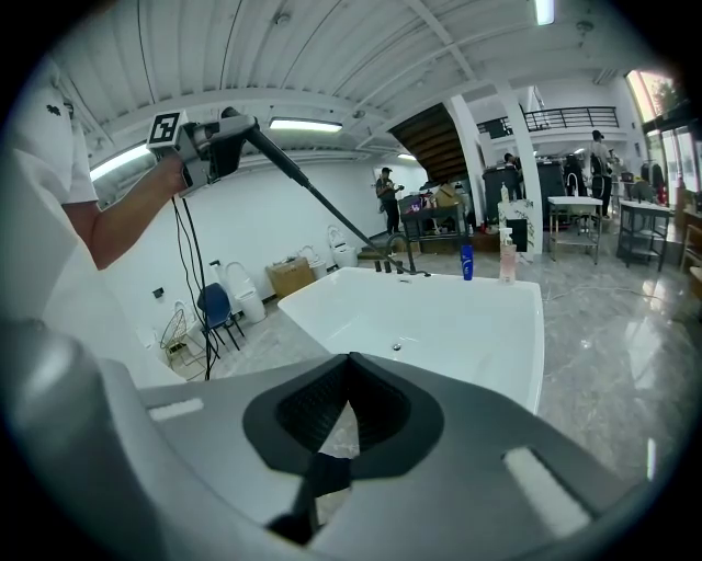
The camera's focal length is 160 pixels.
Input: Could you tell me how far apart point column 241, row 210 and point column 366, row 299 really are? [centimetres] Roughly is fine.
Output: About 283 centimetres.
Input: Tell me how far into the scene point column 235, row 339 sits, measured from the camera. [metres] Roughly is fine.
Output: Roughly 1.99 metres.
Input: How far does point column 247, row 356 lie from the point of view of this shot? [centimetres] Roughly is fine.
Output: I'd say 157 centimetres.
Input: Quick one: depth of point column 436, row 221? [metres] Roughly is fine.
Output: Estimated at 2.63 metres.
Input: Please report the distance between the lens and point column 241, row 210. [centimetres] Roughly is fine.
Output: Around 261 centimetres.
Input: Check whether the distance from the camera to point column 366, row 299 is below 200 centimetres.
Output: Yes
